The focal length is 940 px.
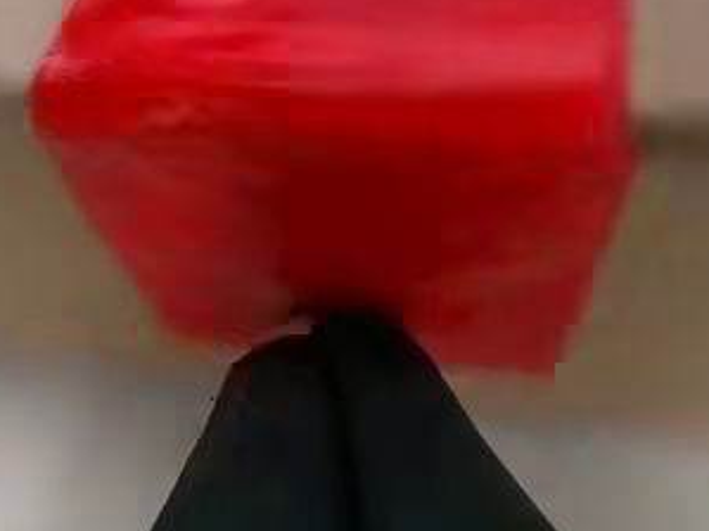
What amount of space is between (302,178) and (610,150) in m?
0.023

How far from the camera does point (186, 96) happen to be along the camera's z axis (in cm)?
6.9

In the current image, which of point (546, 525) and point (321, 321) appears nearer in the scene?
point (546, 525)

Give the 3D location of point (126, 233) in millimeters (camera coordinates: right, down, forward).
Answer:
(-21, -3, 83)

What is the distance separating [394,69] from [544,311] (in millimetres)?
28

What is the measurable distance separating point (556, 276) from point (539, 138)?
0.017 metres

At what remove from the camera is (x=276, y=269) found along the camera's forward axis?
0.085 m

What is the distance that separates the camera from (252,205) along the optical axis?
0.251 ft

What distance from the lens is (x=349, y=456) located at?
70mm

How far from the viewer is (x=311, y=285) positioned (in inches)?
3.37

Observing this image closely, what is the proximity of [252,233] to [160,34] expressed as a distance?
0.060 ft

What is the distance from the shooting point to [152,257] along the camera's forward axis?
0.086m

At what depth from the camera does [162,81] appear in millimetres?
70

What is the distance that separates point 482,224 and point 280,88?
0.019 meters

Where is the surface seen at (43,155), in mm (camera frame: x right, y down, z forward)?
(-29, -10, 85)

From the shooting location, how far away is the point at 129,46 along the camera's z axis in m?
0.072

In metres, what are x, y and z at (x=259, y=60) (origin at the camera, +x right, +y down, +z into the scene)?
(-0.007, -0.016, 0.070)

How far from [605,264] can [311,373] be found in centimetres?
2.9

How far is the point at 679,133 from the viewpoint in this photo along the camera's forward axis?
7.2 centimetres
